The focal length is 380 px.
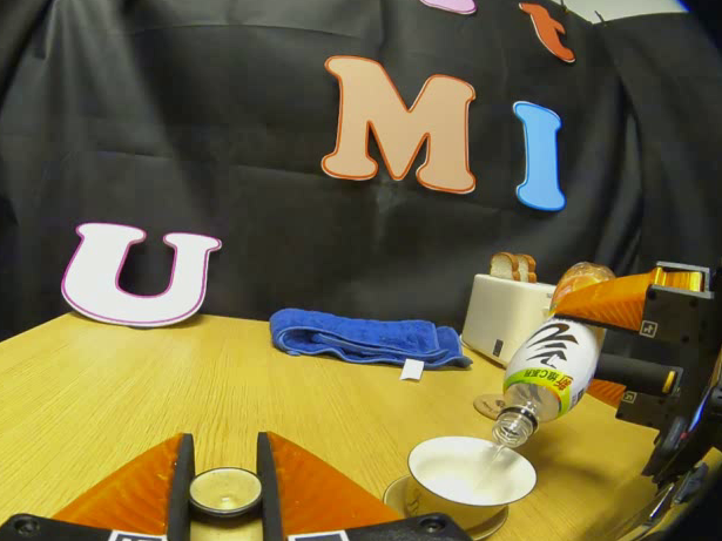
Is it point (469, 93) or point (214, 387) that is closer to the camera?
point (214, 387)

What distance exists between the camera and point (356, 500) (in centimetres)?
9.8

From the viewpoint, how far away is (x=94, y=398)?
280mm

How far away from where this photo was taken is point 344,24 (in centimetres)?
77.6

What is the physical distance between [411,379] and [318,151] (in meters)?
0.573

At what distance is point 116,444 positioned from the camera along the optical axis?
220mm

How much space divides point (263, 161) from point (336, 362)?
0.524 meters

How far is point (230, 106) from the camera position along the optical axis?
0.764 metres

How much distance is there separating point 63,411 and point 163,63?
0.905 metres

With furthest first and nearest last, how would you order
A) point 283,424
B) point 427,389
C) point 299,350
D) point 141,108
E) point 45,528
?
point 141,108
point 299,350
point 427,389
point 283,424
point 45,528

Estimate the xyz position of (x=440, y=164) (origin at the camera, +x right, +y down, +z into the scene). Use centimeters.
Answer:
(20.6, -27.8, 86.6)

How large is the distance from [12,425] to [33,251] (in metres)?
0.689

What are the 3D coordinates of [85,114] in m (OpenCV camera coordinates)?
(-0.628, -0.451, 0.656)

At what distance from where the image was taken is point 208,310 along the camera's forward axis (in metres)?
0.816

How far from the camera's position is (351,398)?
17.73 inches

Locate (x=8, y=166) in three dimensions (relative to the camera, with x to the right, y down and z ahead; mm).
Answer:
(-818, -309, 578)

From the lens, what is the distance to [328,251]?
862mm

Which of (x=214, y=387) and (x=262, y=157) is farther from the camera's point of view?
(x=262, y=157)

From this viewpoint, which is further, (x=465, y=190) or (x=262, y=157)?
(x=465, y=190)

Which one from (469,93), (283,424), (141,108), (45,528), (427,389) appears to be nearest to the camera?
(45,528)

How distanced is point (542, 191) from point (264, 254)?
78.3 centimetres

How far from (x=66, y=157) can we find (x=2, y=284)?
399mm

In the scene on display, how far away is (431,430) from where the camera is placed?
0.387m
